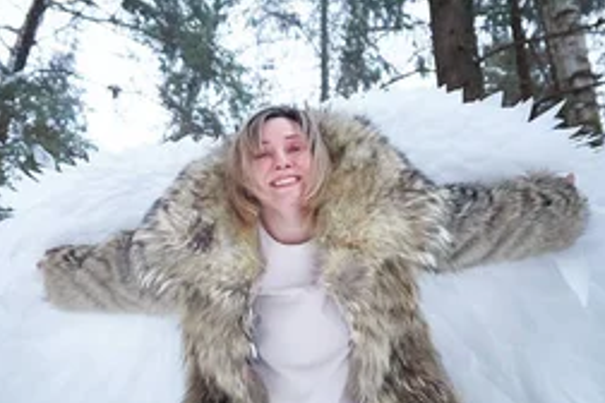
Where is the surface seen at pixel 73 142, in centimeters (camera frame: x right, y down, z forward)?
(-310, -77, 853)

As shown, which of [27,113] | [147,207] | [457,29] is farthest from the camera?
[27,113]

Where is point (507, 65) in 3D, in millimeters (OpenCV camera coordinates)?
(3165, -2075, 10357)

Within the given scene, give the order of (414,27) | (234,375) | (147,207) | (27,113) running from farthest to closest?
(414,27) → (27,113) → (147,207) → (234,375)

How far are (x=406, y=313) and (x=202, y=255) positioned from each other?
33.8 inches

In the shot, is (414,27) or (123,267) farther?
(414,27)

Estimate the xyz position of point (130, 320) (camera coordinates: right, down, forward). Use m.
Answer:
(-0.86, 0.59, 3.10)

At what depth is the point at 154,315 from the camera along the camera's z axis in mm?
2978

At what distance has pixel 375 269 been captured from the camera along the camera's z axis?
250 cm

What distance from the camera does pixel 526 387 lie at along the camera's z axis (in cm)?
289

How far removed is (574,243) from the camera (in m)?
2.60

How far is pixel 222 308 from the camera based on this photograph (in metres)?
2.52

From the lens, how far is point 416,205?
8.51 ft

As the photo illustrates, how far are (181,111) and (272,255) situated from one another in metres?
7.01

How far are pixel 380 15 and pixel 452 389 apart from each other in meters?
7.44

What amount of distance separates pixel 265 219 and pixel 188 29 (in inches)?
244

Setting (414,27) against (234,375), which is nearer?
(234,375)

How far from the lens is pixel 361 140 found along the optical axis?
276 centimetres

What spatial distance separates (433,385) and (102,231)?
1.64 metres

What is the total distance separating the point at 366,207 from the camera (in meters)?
2.61

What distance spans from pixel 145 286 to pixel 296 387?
77 cm

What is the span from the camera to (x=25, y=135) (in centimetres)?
749

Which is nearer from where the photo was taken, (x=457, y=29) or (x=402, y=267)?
(x=402, y=267)
